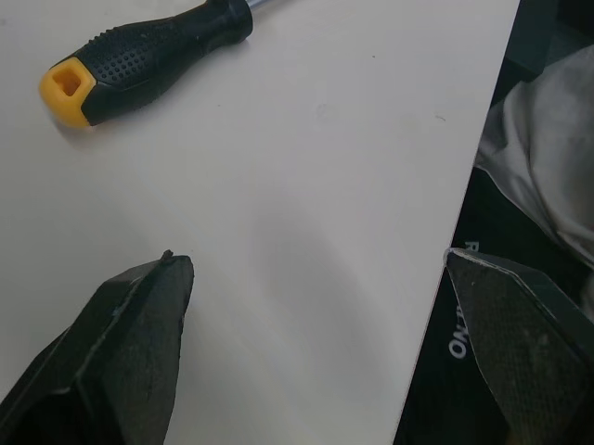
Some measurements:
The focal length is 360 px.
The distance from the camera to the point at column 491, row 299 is 8 centimetres.
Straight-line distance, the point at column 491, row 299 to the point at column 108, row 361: 7 centimetres.
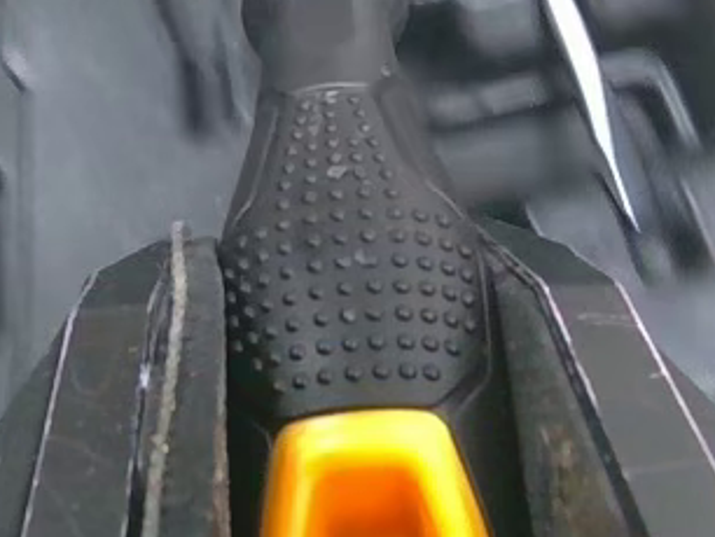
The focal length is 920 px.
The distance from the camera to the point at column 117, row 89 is 13 centimetres.
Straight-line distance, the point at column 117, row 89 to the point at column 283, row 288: 7 centimetres.
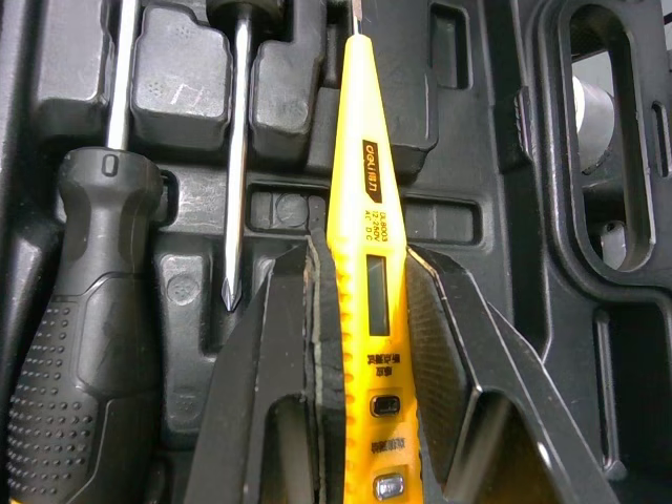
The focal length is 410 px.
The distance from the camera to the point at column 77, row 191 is 8 centimetres.
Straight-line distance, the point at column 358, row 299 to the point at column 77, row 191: 6 centimetres.
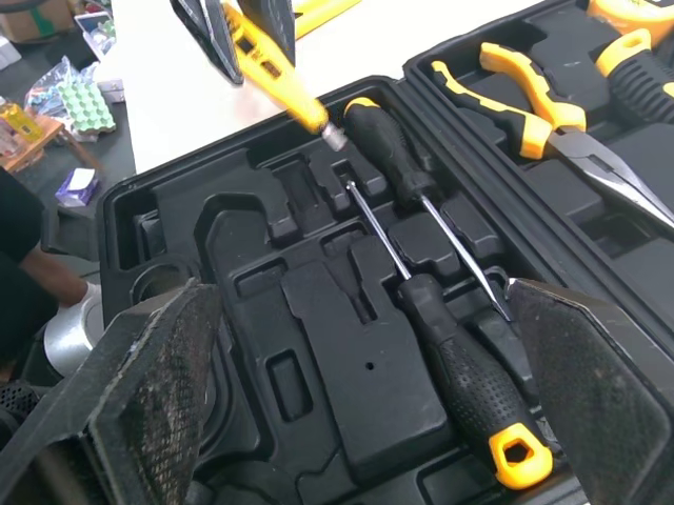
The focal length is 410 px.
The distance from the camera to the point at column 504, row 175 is 20 centimetres.
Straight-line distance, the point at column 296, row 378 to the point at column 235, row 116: 21 centimetres.
